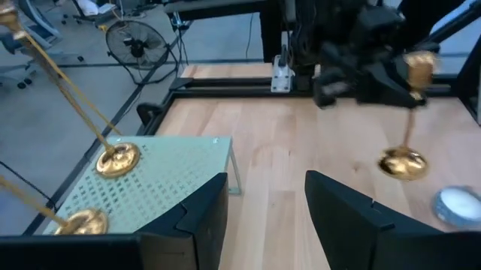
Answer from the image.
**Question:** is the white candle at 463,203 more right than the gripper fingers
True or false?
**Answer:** true

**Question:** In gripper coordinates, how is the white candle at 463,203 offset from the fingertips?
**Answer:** right 32.3 centimetres, down 16.3 centimetres, forward 21.3 centimetres

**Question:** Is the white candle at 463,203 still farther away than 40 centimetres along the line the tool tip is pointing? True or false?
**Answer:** false

